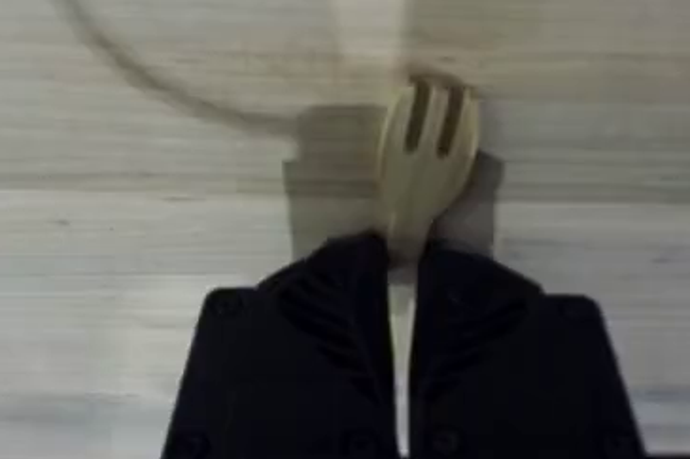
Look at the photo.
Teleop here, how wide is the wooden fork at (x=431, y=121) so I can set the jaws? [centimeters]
2.4 centimeters
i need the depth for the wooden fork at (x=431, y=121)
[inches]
7.0 inches
